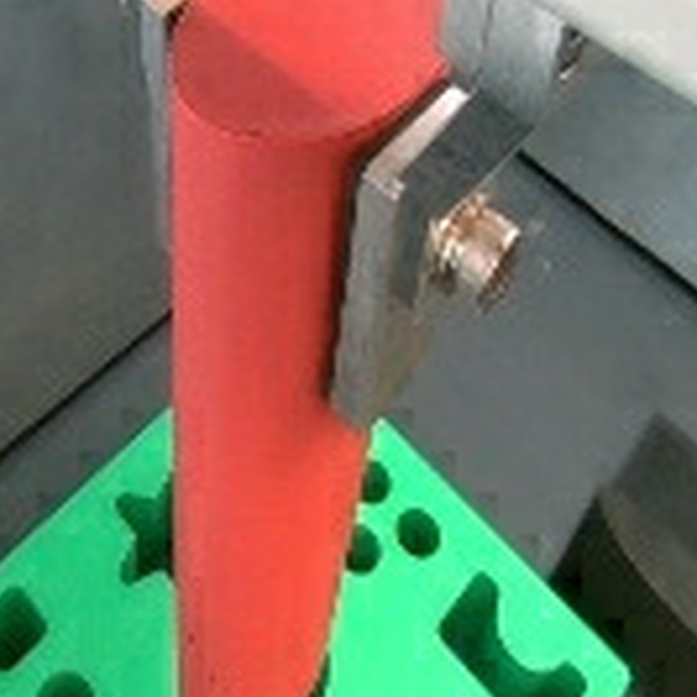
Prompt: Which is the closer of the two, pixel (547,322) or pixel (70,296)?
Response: pixel (70,296)

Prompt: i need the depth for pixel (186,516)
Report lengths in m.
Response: 0.173 m

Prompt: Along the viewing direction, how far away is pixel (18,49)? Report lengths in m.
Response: 0.441 m

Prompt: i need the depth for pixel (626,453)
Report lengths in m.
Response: 0.524 m

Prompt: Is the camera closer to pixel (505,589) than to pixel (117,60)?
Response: yep

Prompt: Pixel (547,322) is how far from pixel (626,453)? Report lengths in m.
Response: 0.086 m

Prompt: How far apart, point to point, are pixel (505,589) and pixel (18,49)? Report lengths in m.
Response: 0.333 m

